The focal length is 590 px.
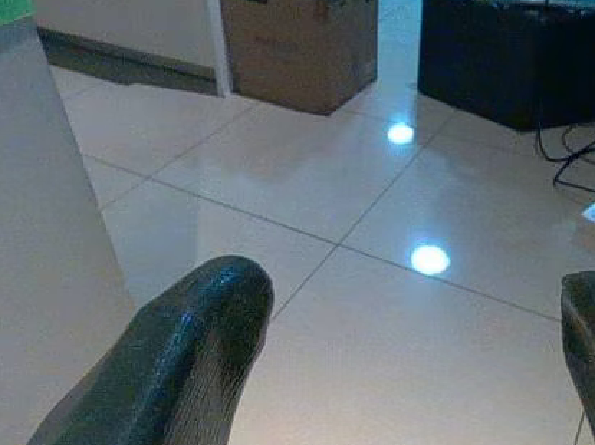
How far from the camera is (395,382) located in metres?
0.910

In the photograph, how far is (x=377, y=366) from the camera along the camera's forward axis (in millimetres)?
934

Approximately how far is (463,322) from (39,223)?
685mm

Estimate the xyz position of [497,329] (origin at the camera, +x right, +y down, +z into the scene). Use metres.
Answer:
(0.345, 0.185, 0.969)

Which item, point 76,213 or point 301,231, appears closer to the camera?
point 76,213

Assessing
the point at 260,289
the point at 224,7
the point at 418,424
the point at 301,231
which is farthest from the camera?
the point at 224,7

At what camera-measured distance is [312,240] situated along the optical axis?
1181 millimetres

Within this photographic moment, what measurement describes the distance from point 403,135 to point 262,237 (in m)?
0.495

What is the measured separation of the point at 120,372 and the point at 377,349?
92.7 cm

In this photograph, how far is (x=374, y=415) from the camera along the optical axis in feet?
2.859

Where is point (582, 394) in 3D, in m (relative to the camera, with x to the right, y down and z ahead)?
(0.049, 0.029, 0.094)

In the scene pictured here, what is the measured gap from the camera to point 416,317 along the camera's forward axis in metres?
1.005

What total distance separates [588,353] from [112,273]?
2.187ft

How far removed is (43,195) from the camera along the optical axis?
1.959 feet

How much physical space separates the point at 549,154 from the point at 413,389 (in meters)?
0.763

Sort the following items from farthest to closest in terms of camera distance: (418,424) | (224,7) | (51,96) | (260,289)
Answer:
(224,7) → (418,424) → (51,96) → (260,289)

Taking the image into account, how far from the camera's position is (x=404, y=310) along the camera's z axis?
3.345ft

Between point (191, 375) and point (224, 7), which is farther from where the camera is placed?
point (224, 7)

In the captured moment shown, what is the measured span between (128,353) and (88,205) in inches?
24.01

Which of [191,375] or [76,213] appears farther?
[76,213]

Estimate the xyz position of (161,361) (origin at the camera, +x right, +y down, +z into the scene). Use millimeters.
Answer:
(-16, 16, 70)

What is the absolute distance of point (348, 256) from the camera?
113.9 cm

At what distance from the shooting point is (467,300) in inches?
40.31
